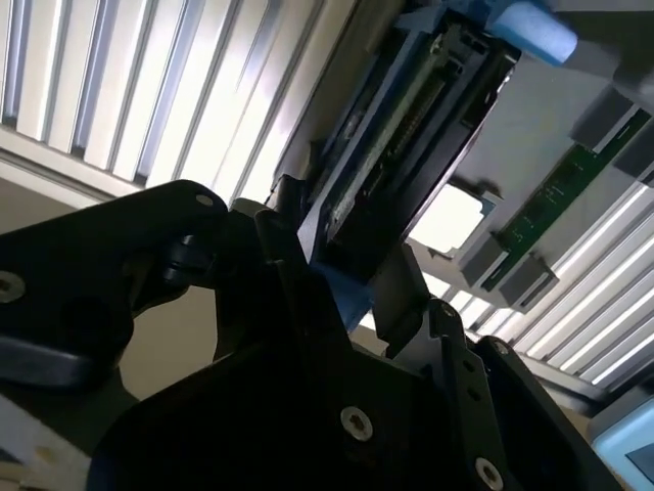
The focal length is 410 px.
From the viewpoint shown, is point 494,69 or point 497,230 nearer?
point 494,69

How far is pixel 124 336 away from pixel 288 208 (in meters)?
0.076

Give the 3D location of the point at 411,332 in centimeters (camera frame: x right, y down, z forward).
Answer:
(2.5, 2.6, 11.8)

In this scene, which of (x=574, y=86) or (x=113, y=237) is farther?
(x=574, y=86)

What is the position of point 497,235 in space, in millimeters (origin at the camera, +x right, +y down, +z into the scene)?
(118, -5, 277)

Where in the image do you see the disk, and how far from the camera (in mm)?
[393,153], 103 mm

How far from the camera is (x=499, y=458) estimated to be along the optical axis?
7.1cm

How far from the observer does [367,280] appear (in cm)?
11.6

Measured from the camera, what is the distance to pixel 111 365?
0.065 meters

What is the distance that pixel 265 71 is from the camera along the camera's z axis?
23.5cm

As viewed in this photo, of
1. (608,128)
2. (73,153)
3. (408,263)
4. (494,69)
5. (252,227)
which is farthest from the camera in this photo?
(73,153)

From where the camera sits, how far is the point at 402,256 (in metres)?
0.143

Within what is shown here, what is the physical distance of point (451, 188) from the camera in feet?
0.830

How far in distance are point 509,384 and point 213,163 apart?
22.3 centimetres

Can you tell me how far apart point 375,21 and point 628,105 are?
14.4 centimetres

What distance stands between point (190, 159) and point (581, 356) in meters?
0.360

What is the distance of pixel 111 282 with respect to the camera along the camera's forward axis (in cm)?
7.2

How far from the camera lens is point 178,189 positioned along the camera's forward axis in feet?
0.343
